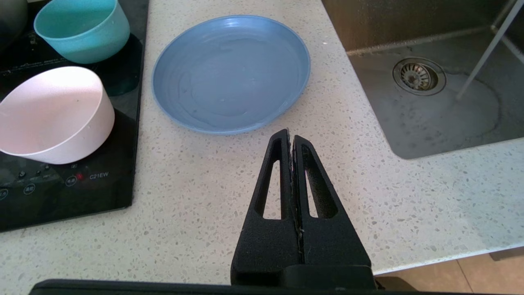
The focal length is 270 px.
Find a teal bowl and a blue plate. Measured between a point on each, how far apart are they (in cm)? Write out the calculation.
Teal bowl: at (70, 21), depth ≈ 39.7 cm
Blue plate: at (233, 66), depth ≈ 36.5 cm
Gap across the image ≈ 26.3 cm
Depth gap = 39.7 − 36.5 = 3.2 cm
Straight-line distance = √(gap across the image² + depth gap²) = √(26.3² + 3.2²) = 26.5 cm
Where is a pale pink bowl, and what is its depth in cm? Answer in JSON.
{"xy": [57, 112], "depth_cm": 33.1}
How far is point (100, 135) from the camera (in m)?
0.292
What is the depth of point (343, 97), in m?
0.332
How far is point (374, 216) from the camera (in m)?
0.258
